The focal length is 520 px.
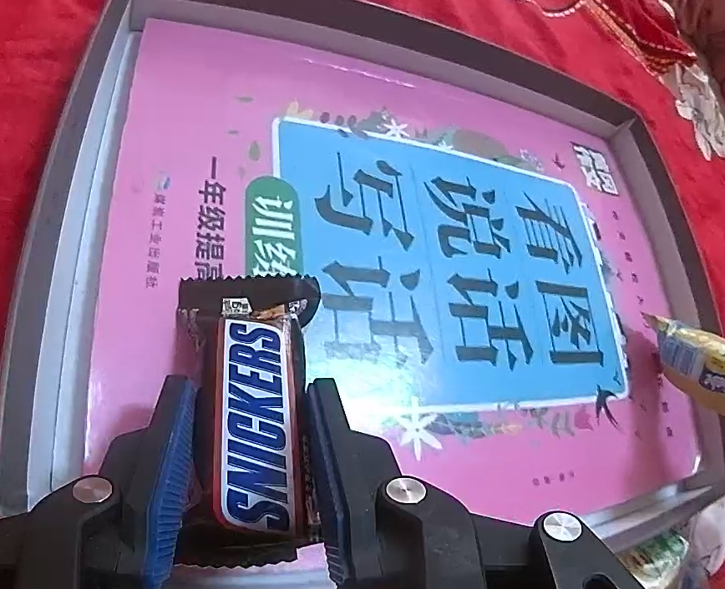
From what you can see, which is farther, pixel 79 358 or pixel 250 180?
pixel 250 180

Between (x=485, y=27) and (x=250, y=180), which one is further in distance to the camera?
(x=485, y=27)

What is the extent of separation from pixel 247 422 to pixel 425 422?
7.7cm

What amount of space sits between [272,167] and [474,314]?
0.093 meters

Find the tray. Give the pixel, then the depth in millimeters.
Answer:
(66, 156), 126 millimeters

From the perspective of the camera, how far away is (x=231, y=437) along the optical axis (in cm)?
10.5

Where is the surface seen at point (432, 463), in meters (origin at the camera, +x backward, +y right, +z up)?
(-0.163, 0.024, -0.055)

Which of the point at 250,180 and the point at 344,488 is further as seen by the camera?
the point at 250,180

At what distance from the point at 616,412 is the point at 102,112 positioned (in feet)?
0.795

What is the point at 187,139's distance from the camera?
0.558 ft

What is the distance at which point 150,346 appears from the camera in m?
0.137

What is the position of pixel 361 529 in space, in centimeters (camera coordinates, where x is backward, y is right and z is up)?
(-7.7, 0.1, -3.7)

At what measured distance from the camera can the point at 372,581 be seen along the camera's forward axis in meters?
0.069

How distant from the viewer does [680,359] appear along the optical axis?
0.675 feet

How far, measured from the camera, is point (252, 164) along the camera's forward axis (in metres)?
0.178

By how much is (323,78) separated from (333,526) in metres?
0.187

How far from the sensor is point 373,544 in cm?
7.5

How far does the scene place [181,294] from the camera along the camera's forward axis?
0.127 m
